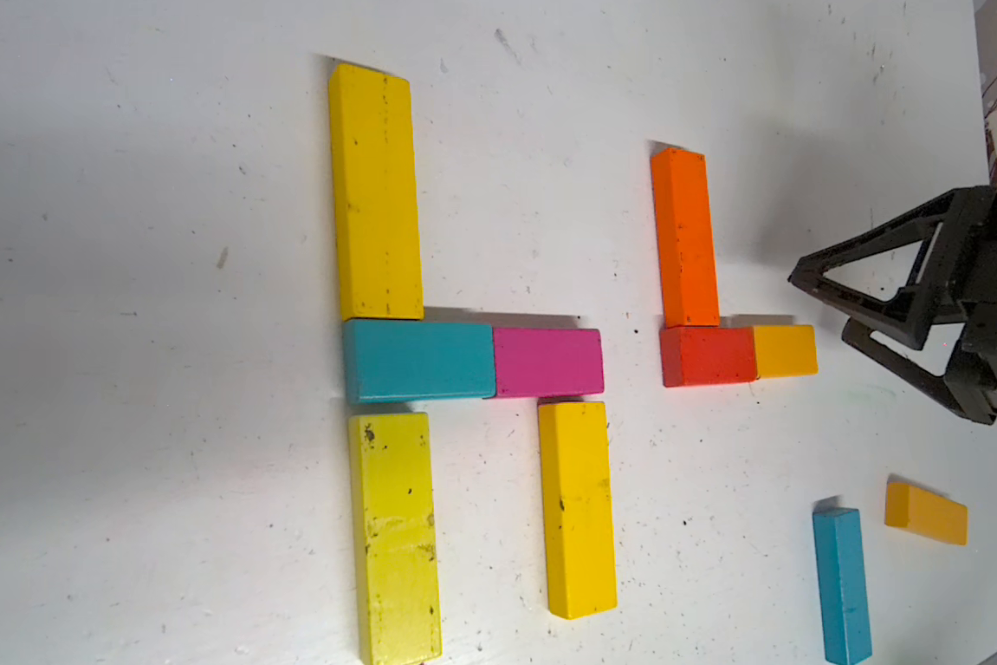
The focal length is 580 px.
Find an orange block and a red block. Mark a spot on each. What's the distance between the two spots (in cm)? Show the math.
Orange block: at (676, 167), depth ≈ 30.7 cm
Red block: at (706, 355), depth ≈ 30.8 cm
Offset across the image ≈ 9.4 cm
Depth offset = 30.8 − 30.7 = 0.1 cm
Total distance = √(offset across the image² + depth offset²) = √(9.4² + 0.1²) = 9.4 cm
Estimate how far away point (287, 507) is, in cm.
21.1
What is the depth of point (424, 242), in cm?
24.5
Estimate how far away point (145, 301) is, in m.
0.192
